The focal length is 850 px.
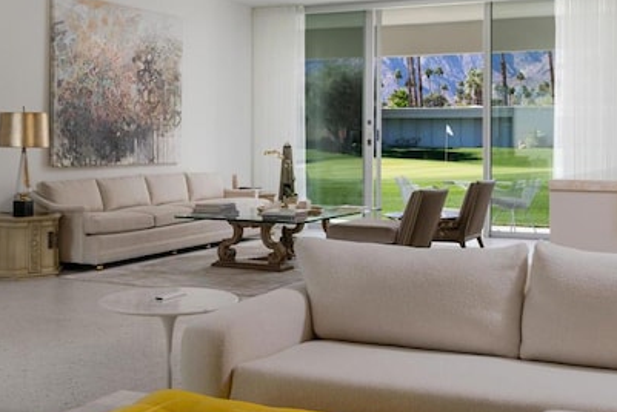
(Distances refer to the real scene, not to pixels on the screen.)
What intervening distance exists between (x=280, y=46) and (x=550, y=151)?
152 inches

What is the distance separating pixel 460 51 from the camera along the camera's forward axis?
36.3 feet

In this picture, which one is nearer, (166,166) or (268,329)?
(268,329)

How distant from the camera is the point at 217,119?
10991mm

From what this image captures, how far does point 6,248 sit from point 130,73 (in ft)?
8.75

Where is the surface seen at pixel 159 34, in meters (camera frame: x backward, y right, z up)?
(-9.65, -1.71, 1.97)

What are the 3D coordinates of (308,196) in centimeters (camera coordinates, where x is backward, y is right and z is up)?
(-1166, 0, 14)

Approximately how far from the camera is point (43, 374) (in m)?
4.37

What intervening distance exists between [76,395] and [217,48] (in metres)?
7.52

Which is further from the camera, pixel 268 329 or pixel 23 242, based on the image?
pixel 23 242

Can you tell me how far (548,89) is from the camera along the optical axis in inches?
408

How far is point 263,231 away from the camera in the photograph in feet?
26.2

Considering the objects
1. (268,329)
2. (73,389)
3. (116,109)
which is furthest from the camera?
(116,109)

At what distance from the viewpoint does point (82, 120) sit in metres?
8.61

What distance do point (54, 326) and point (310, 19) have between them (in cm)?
721

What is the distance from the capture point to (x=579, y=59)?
9887 millimetres

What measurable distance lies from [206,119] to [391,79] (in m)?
2.67

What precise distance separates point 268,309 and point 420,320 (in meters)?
0.58

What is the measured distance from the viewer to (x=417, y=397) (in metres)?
2.72

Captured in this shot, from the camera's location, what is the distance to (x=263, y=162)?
11.6 metres

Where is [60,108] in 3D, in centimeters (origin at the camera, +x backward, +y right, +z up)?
(-837, -246, 97)

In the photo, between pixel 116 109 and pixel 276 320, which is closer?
pixel 276 320

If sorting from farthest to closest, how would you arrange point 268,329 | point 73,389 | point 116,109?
point 116,109, point 73,389, point 268,329
